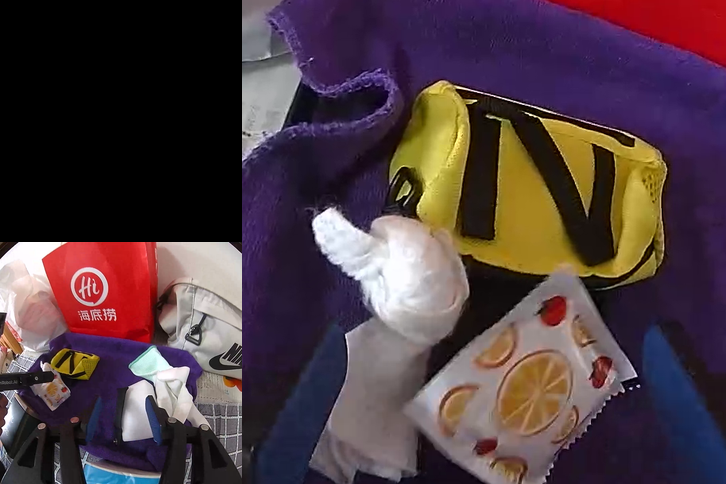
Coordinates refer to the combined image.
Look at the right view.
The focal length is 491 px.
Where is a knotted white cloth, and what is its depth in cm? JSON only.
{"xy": [407, 277], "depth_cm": 12.7}
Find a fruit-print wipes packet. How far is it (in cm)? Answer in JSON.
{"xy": [527, 395], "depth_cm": 13.8}
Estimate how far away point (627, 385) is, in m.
0.167
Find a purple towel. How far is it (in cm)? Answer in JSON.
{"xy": [310, 253], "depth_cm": 13.7}
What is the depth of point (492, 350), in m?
0.134
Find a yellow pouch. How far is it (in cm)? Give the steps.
Location: (533, 197)
Opposite edges: (392, 155), (663, 228)
Size in pixels = √((663 − 392)² + (228 − 155)²) = 281 px
Real size ≈ 10.3 cm
Depth = focal length × real size ÷ size in pixels = 491 × 10.3 ÷ 281 = 18.0 cm
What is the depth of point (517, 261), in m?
0.153
